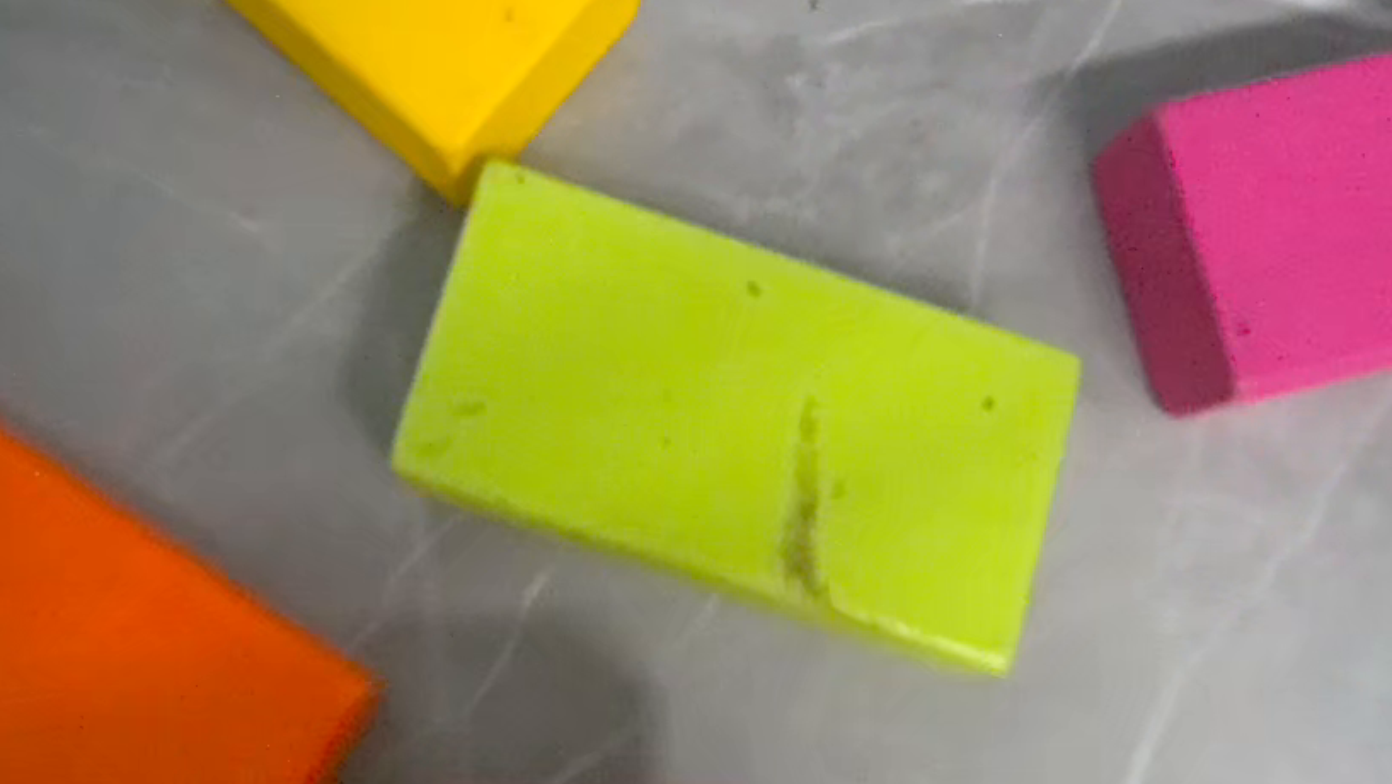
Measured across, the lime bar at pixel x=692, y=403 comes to 3.1 cm.
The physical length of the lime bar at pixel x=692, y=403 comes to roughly 6.1 cm.
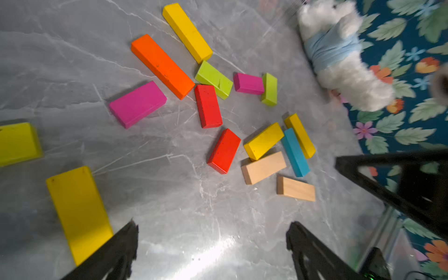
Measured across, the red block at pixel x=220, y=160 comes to 3.3 cm.
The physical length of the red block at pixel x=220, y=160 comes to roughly 6.1 cm.
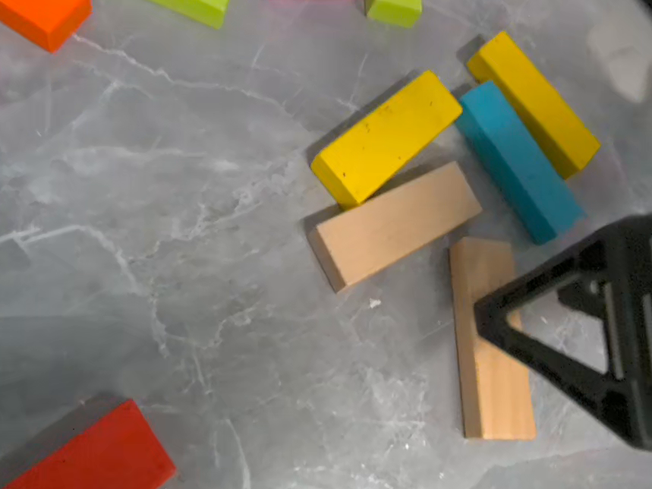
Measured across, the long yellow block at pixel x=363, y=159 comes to 3.0 cm.
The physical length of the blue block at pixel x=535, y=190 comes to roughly 9.0 cm.
